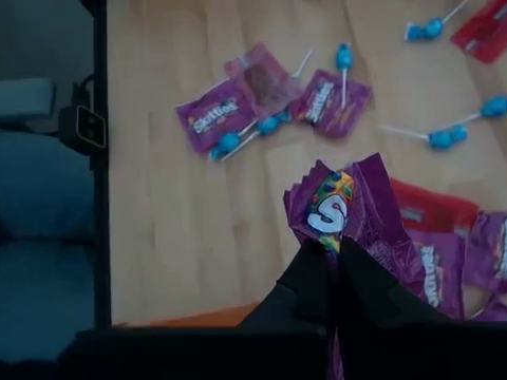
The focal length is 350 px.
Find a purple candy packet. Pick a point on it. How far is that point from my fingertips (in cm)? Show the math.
Where the fingertips would meet: at (322, 251), depth ≈ 10.9 cm
Purple candy packet: at (319, 111), depth ≈ 39.3 cm
Forward = object depth − fingertip depth = 39.3 − 10.9 = 28.4 cm
Right of the fingertips ≈ 2.4 cm
Down from the fingertips ≈ -11.2 cm
Distance = √(forward² + right² + down²) = √(28.4² + 2.4² + (-11.2)²) = 30.6 cm
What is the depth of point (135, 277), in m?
0.383
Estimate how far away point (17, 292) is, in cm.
47.7
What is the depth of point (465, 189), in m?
0.352
